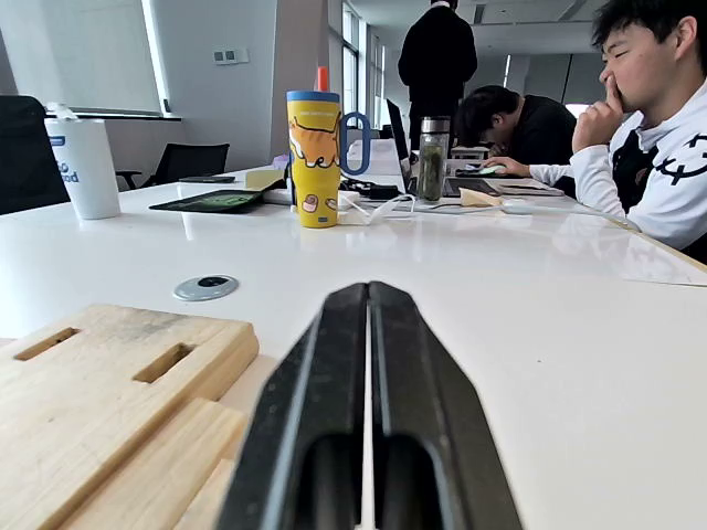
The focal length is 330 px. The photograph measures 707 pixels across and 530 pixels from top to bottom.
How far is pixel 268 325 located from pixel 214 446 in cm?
13.9

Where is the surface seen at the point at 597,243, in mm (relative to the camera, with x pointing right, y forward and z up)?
(352, 501, 56)

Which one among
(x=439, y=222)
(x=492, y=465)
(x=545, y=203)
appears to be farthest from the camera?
(x=545, y=203)

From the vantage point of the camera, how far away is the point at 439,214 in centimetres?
68.1

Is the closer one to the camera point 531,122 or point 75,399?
point 75,399

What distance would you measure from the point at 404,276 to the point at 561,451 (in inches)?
9.10

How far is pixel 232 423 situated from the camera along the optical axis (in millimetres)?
151

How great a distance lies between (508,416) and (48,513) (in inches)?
8.03

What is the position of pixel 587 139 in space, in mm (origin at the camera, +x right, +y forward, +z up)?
(516, 765, 322)

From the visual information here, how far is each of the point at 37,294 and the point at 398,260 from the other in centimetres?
37.7

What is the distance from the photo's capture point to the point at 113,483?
4.88 inches

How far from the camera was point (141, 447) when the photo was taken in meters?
0.140

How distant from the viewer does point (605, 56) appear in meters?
0.739

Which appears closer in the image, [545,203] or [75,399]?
[75,399]

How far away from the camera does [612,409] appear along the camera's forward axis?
7.62 inches

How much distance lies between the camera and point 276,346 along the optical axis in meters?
0.246

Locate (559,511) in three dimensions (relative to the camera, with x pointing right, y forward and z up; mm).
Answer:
(83, 140, -97)

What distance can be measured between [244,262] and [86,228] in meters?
0.350

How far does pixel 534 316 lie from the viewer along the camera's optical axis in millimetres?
292

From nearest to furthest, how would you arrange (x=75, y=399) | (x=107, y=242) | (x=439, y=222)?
(x=75, y=399)
(x=107, y=242)
(x=439, y=222)

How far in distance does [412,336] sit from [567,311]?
0.286m

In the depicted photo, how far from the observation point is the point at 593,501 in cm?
14.4

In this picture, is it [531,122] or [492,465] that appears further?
[531,122]
